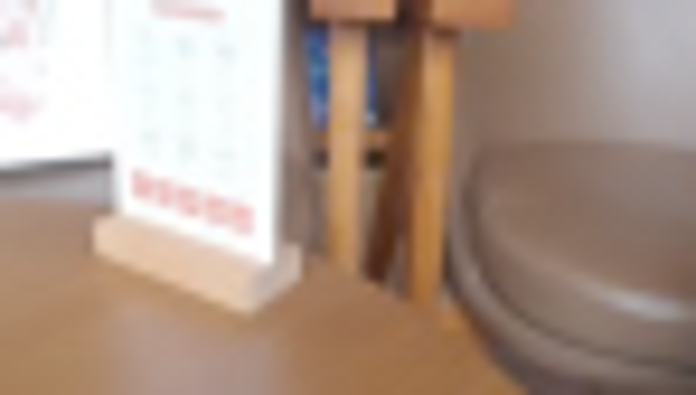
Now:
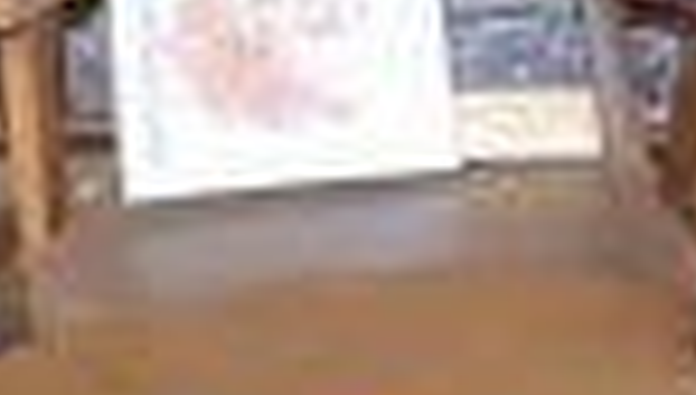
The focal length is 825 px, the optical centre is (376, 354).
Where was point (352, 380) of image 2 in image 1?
out of view
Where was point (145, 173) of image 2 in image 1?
out of view
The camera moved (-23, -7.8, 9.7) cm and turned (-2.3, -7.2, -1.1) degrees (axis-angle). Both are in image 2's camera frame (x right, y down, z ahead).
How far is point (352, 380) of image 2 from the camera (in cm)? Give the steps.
Same point in image 1: out of view, so can't triangulate
Estimated depth: about 32.1 cm
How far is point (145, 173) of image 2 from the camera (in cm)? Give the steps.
Same point in image 1: out of view, so can't triangulate
Estimated depth: about 62.9 cm
